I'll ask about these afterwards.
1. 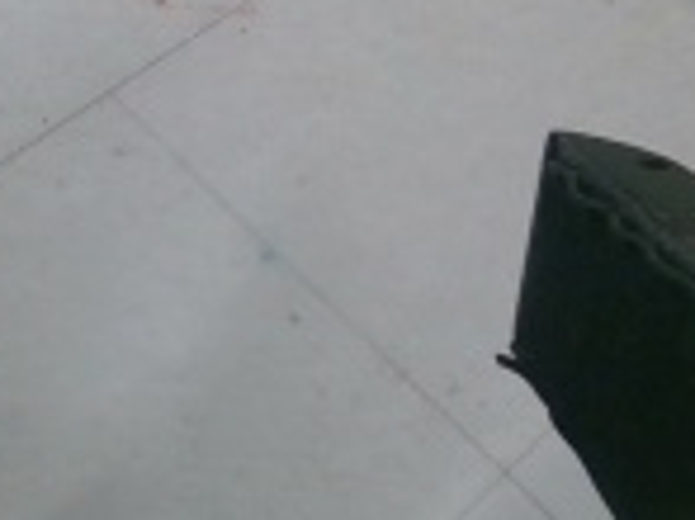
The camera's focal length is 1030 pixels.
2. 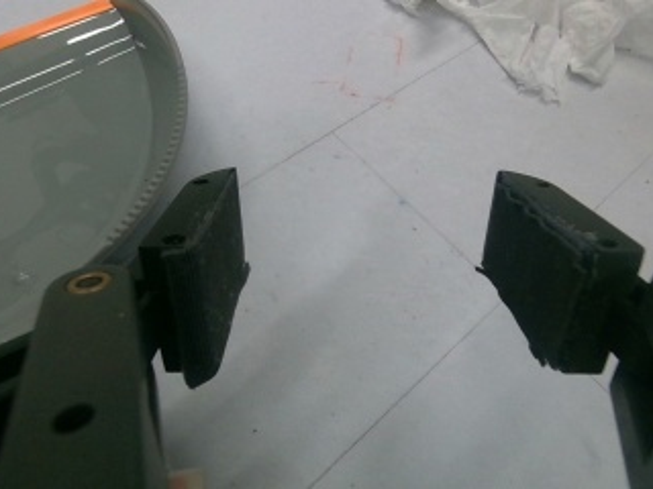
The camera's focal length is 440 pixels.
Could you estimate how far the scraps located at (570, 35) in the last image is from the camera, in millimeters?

211

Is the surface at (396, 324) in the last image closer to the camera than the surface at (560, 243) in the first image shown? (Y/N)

N.

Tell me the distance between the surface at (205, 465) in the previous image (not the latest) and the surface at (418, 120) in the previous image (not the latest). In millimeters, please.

75

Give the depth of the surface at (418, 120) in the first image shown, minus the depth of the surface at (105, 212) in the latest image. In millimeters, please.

29

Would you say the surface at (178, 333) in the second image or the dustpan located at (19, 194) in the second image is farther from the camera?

dustpan located at (19, 194) in the second image

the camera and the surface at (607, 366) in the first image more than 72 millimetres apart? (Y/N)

Y.

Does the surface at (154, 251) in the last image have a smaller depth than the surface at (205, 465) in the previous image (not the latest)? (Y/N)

Y.

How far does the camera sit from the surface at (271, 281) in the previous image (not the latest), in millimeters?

168

